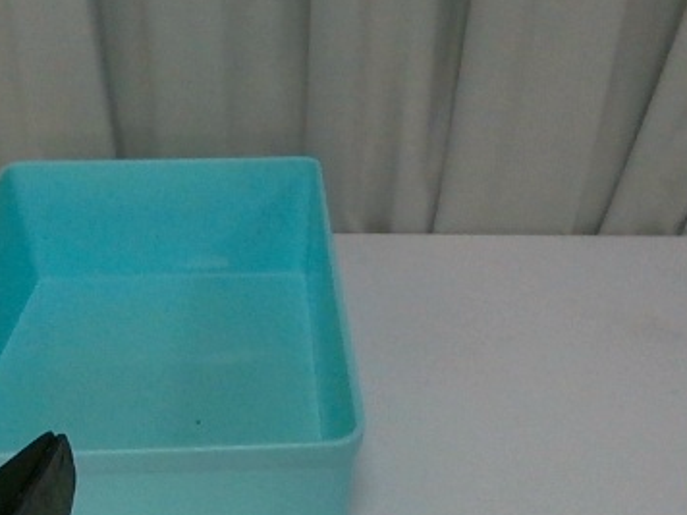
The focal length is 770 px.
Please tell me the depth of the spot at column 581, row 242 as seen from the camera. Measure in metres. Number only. 0.718
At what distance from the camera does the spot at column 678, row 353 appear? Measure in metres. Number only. 0.568
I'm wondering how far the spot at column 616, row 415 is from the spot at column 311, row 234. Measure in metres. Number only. 0.239
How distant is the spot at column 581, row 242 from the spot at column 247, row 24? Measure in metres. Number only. 0.359
